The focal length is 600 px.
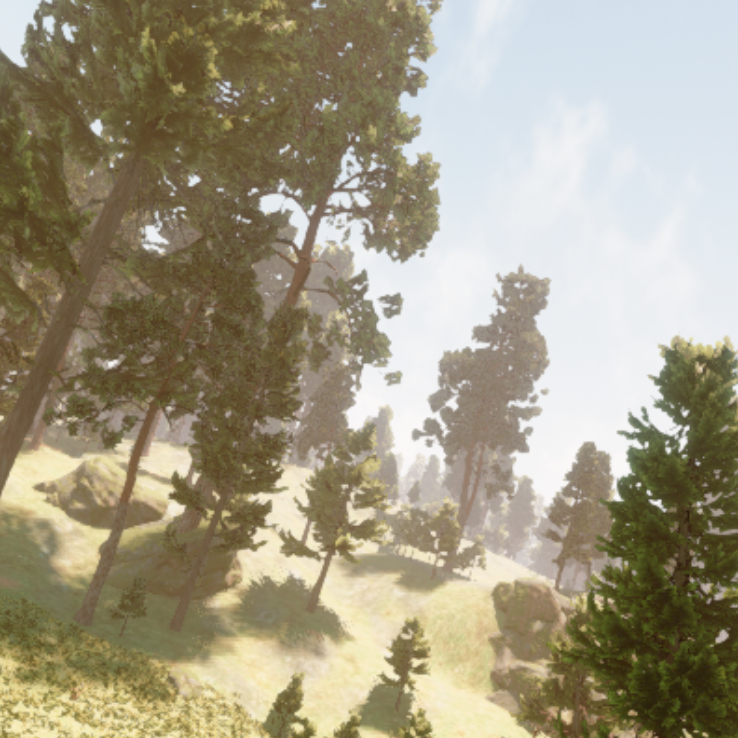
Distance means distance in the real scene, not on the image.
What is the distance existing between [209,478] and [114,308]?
42.1 ft

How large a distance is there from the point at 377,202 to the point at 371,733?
42.2m

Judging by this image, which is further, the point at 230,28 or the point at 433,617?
the point at 433,617

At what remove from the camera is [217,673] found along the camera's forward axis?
35.2 m

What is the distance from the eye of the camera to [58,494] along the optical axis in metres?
49.6

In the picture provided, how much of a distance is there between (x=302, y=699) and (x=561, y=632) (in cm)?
2544

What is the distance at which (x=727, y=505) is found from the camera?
20.6 m

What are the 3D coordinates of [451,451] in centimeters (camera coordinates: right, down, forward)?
(1065, 1095, 7420)

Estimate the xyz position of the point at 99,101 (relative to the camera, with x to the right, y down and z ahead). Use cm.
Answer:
(-1790, -1745, 4337)

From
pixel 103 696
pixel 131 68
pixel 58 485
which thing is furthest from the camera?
pixel 58 485

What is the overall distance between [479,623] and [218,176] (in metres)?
42.9

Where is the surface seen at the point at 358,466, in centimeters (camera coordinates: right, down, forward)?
(-75, 857, 4968)

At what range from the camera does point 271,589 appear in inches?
1970

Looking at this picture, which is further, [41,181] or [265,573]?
[265,573]

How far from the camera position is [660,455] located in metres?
20.9

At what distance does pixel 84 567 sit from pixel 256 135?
33718mm

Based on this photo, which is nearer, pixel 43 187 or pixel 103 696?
pixel 103 696

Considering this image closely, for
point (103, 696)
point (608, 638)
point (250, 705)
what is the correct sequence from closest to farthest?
point (608, 638)
point (103, 696)
point (250, 705)

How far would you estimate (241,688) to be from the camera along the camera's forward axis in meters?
35.1

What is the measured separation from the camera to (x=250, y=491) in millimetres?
42197

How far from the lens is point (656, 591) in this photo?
699 inches

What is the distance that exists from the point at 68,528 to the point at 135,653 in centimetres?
1686

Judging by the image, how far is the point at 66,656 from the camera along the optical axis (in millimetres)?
29604
